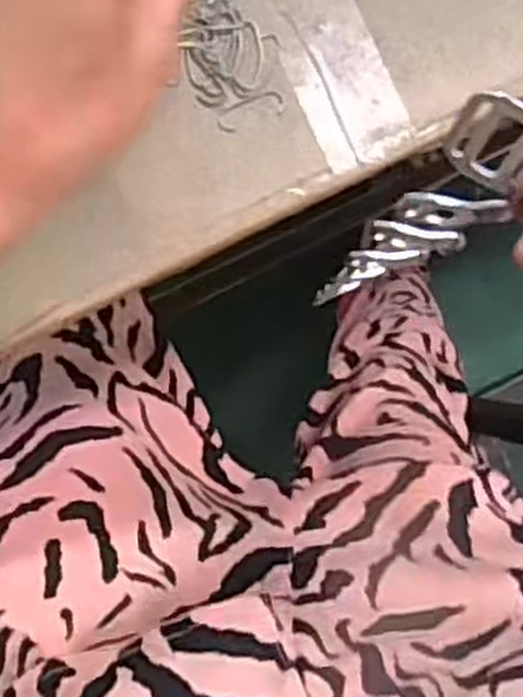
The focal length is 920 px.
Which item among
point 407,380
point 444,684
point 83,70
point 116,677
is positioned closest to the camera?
point 83,70

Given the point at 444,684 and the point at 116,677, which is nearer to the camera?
the point at 116,677

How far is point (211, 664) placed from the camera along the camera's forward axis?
0.385 metres

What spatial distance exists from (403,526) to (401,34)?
0.962 feet

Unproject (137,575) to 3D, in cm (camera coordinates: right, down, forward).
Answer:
(-6.3, 11.5, 48.8)

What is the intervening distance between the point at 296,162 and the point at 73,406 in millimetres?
242

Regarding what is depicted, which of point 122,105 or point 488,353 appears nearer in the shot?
point 122,105

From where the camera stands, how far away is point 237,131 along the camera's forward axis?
413 mm

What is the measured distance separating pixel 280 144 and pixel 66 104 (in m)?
0.182

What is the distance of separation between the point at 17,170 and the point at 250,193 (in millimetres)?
179

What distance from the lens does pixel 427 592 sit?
19.98 inches

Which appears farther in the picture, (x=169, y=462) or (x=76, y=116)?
(x=169, y=462)

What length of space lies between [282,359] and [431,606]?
0.676 m

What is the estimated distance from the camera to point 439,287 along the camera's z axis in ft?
3.530

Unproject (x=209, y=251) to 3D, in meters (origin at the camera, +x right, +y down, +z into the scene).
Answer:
(-0.023, -0.044, 0.412)

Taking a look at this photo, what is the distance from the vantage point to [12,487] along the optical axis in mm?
520

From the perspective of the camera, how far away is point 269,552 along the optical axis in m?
0.509

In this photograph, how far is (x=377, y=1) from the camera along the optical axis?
0.419m

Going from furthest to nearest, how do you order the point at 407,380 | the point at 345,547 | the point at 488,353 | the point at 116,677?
the point at 488,353 → the point at 407,380 → the point at 345,547 → the point at 116,677

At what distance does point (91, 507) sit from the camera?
0.514m

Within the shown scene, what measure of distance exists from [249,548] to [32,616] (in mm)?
117

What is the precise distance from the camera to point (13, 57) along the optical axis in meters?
0.238

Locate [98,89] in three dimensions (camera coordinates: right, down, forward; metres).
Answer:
(-0.045, -0.072, 0.249)
